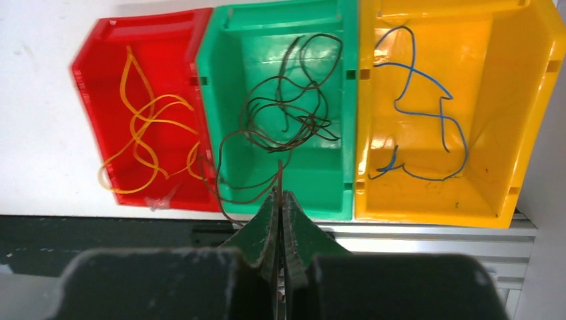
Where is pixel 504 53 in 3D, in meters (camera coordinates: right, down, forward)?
(0.168, -0.083, 0.217)

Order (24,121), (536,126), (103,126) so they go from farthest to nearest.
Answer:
(24,121) > (103,126) > (536,126)

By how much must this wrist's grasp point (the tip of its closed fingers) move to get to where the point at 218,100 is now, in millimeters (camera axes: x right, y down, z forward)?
(-52, -69, 89)

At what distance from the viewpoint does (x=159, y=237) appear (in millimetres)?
419

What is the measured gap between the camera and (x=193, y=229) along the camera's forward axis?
0.399 meters

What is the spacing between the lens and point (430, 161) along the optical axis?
0.943 feet

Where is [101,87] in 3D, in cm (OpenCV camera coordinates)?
(-17.0, -7.0, 26.6)

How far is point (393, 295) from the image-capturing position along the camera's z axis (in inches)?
1.18

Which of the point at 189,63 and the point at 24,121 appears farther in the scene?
the point at 24,121

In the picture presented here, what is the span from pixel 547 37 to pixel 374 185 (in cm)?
16.2

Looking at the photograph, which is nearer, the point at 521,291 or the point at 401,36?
the point at 401,36

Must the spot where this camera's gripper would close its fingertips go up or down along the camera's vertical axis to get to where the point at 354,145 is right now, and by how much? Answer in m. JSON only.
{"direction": "up", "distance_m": 0.031}

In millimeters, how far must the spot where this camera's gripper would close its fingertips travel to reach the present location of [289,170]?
175

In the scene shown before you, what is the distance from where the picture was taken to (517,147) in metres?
0.199

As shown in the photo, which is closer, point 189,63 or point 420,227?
point 189,63

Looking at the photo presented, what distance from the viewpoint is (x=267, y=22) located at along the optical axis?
0.232 metres

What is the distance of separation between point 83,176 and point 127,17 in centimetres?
24.5

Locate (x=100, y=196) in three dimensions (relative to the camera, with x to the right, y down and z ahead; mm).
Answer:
(-262, 48, 410)

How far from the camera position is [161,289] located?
3.1cm

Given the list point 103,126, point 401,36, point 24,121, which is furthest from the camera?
point 24,121

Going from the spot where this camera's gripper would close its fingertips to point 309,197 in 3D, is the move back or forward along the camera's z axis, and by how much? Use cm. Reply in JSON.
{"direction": "forward", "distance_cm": 11.9}

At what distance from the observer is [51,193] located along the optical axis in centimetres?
42.8

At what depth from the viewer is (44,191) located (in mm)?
429

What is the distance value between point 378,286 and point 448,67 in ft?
0.910

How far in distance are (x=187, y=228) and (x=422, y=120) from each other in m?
0.324

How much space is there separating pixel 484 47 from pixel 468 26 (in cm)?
2.3

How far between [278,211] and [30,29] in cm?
39.3
